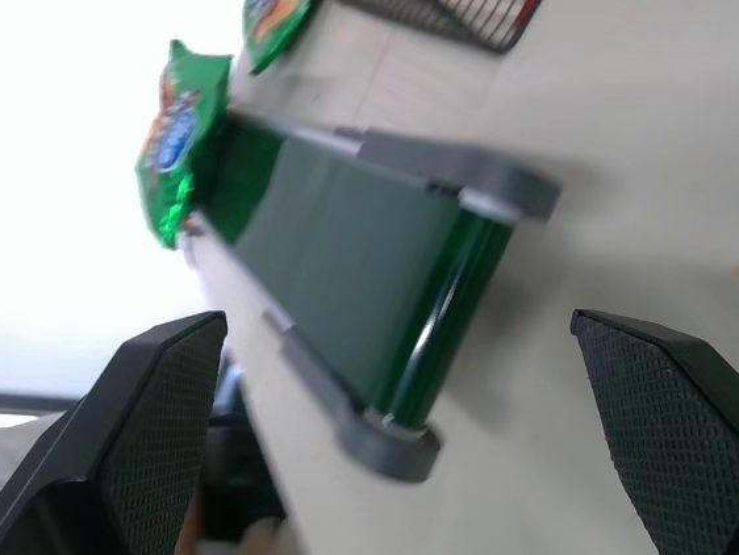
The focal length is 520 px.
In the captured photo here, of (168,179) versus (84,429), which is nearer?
(84,429)

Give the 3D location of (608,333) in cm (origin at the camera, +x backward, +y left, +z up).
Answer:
(-9.1, -4.2, -1.0)

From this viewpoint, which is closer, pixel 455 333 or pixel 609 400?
pixel 609 400

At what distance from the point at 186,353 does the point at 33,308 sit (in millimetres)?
1010

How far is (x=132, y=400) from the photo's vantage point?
0.209 feet

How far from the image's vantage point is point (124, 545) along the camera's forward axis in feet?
0.196

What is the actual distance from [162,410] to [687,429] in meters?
0.072

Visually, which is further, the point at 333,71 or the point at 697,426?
the point at 333,71

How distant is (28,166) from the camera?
0.819 m

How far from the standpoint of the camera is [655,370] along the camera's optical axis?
77 mm

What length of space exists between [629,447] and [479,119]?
0.211 metres

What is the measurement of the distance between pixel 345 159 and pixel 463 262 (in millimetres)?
94

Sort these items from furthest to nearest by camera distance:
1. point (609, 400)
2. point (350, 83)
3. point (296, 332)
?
point (350, 83) → point (296, 332) → point (609, 400)

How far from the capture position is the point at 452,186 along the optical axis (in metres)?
0.159

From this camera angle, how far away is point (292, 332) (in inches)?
9.27

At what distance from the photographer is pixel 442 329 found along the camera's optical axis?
0.554ft

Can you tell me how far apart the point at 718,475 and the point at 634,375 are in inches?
0.81

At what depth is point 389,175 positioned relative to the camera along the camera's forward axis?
195mm

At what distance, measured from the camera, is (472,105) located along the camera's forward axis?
27.2 cm

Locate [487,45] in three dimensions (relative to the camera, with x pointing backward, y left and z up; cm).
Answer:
(-26.6, -6.1, 12.0)

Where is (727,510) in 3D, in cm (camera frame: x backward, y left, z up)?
(-6.2, -4.3, -2.8)

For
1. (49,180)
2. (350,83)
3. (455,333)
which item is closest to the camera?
(455,333)

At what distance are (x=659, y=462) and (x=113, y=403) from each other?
3.03 inches
